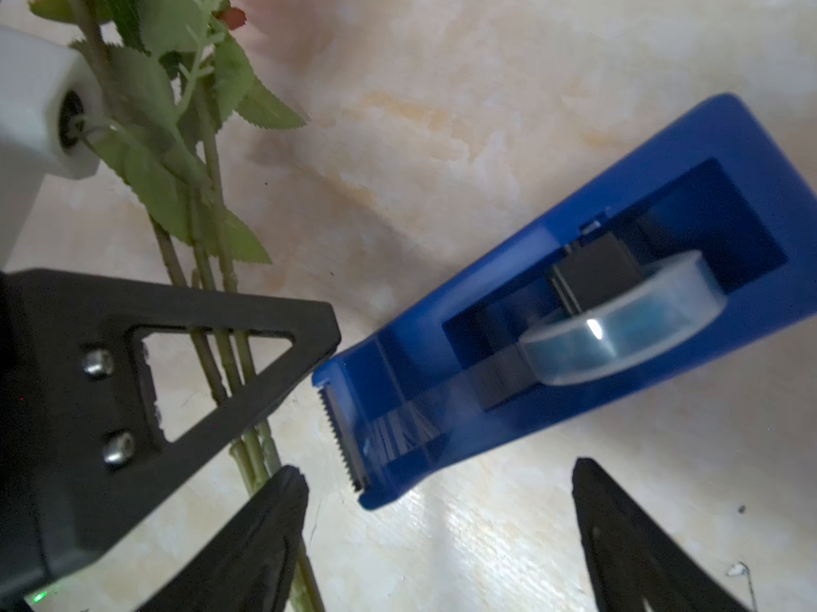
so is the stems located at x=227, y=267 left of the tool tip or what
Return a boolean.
true
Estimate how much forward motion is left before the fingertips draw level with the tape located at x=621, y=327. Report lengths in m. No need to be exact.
roughly 0.01 metres
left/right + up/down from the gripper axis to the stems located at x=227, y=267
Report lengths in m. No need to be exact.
left 0.08 metres and up 0.03 metres
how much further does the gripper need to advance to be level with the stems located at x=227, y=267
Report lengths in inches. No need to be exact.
roughly 2 inches
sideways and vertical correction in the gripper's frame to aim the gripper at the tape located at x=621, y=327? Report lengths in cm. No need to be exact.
right 4 centimetres and up 4 centimetres
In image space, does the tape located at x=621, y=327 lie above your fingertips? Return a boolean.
true
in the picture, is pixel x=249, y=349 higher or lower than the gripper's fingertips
higher
